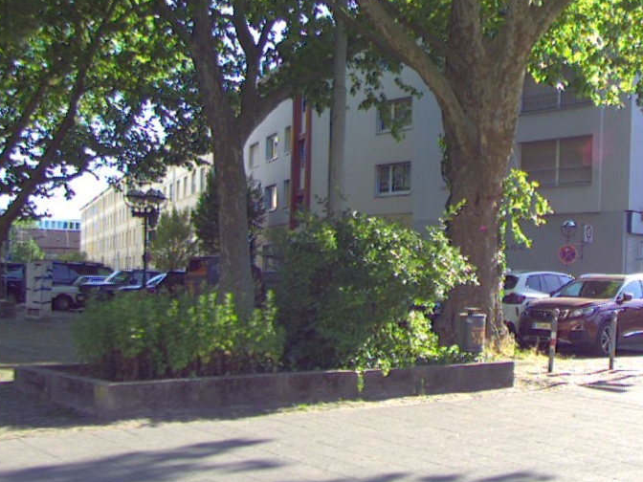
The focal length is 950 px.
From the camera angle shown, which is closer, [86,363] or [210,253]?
[86,363]

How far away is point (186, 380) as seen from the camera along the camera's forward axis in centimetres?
908

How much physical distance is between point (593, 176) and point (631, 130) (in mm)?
1994

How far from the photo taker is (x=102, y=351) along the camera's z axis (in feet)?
31.7

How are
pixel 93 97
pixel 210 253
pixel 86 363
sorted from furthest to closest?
pixel 93 97, pixel 210 253, pixel 86 363

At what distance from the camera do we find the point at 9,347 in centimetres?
1479

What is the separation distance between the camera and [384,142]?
43.6 m

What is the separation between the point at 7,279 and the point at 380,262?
31.5 meters

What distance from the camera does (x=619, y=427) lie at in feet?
29.3

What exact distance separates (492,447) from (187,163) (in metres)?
28.0

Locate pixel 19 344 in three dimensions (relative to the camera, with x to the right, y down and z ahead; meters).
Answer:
(-4.85, 1.62, 15.40)

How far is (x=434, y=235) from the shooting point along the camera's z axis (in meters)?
12.0

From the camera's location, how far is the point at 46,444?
7269 mm

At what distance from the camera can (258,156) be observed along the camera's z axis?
57.2 metres

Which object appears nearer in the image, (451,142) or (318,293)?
(318,293)

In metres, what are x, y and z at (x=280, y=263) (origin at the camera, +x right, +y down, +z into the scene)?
(-0.46, 0.26, 11.14)

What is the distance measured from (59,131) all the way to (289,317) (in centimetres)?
2375

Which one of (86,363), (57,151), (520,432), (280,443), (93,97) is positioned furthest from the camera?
(93,97)

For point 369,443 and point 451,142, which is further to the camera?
point 451,142

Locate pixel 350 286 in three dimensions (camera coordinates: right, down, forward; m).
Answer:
(0.34, 0.50, 10.72)

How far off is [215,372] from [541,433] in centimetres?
324

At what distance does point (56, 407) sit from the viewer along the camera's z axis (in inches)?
347

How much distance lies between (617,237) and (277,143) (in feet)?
82.2
